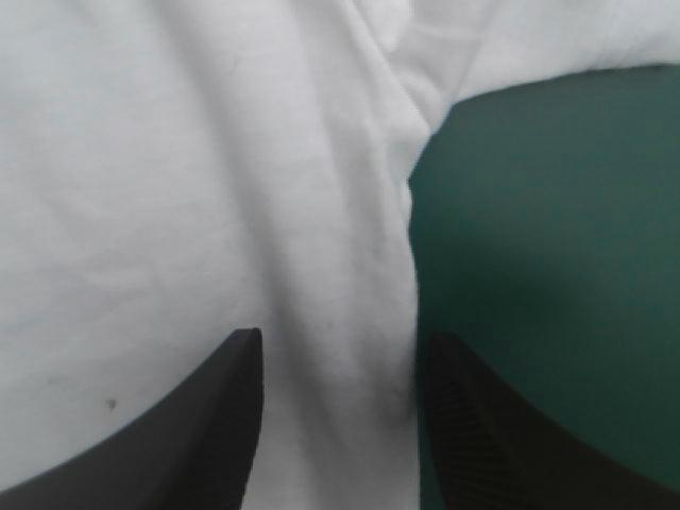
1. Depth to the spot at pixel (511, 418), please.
The distance from the camera to the spot at pixel (511, 418) is 3.3in.
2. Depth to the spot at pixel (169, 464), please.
The distance from the camera to the spot at pixel (169, 464) is 2.7in.
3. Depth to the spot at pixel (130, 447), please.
The distance from the camera to the spot at pixel (130, 447) is 2.9in.
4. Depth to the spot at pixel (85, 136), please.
The distance from the camera to the spot at pixel (85, 136) is 4.8in.
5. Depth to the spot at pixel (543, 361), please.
The distance from the camera to the spot at pixel (543, 361) is 5.1in.
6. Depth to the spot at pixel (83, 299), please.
The distance from the camera to the spot at pixel (83, 299) is 5.1in.
